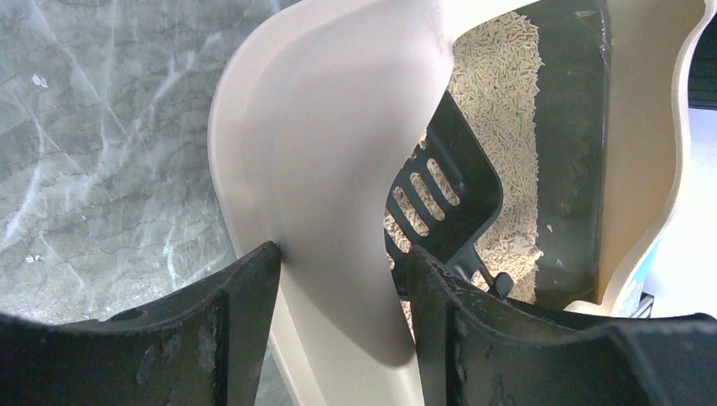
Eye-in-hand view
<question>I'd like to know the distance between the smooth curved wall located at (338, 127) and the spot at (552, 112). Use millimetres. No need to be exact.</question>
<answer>235 millimeters</answer>
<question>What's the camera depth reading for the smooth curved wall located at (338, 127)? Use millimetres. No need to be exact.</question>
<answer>121 millimeters</answer>
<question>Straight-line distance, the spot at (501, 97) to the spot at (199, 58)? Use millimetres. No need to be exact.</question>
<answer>207 millimeters</answer>
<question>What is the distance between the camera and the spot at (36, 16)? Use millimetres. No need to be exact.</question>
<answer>130 millimeters</answer>
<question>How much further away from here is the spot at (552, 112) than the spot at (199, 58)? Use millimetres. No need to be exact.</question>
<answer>124 millimeters</answer>
